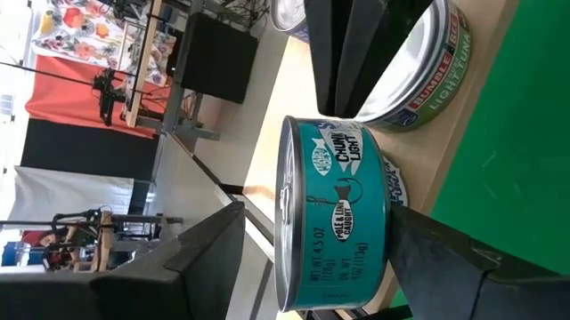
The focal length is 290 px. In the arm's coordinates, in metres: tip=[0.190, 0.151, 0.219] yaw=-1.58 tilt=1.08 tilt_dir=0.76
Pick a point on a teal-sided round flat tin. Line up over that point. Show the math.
Teal-sided round flat tin: pixel (334, 221)
Spot straight below the gripper: (314, 212)
Gap right in the image ≈ 0.016 m
Gap up in the image ≈ -0.006 m
Image right, in the arm's axes = (cos(yaw), sin(yaw)) = (cos(-1.58), sin(-1.58)) = (-0.009, -1.000)
Image up, in the arm's axes = (-sin(yaw), cos(yaw)) = (1.000, -0.009)
Move = gap right · image right + gap up · image up = 0.016 · (-0.009, -1.000) + (-0.006) · (1.000, -0.009) = (-0.006, -0.016) m
New position = tip + move = (0.190, 0.151) + (-0.006, -0.016) = (0.184, 0.135) m
Length of the move = √((-0.006)² + (-0.016)²) = 0.017 m
Already lined up (within 0.02 m)? 0.017 < 0.02, so yes
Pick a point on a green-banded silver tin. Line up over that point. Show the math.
Green-banded silver tin: pixel (419, 66)
Spot straight below the gripper: (314, 212)
Gap right in the image ≈ 0.028 m
Gap up in the image ≈ 0.070 m
Image right, in the arm's axes = (cos(yaw), sin(yaw)) = (cos(-1.58), sin(-1.58)) = (-0.009, -1.000)
Image up, in the arm's axes = (-sin(yaw), cos(yaw)) = (1.000, -0.009)
Move = gap right · image right + gap up · image up = 0.028 · (-0.009, -1.000) + 0.070 · (1.000, -0.009) = (0.070, -0.029) m
New position = tip + move = (0.190, 0.151) + (0.070, -0.029) = (0.260, 0.122) m
Length of the move = √(0.070² + (-0.029)²) = 0.076 m
Already lined up (within 0.02 m)? 0.076 ≥ 0.02, so no
